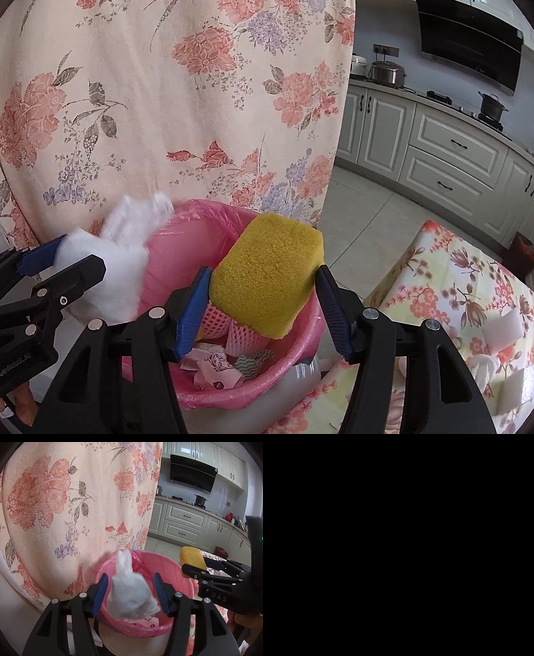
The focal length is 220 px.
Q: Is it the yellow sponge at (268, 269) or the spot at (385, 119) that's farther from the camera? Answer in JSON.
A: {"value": "spot at (385, 119)"}
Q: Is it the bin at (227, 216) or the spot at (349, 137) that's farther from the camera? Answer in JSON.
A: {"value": "spot at (349, 137)"}
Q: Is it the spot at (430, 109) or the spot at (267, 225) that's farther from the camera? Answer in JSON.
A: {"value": "spot at (430, 109)"}
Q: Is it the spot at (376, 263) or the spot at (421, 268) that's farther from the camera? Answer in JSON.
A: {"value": "spot at (376, 263)"}
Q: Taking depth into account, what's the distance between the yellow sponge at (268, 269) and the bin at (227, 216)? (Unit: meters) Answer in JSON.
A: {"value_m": 0.187}
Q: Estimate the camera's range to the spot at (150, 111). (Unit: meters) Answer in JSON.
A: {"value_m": 0.220}
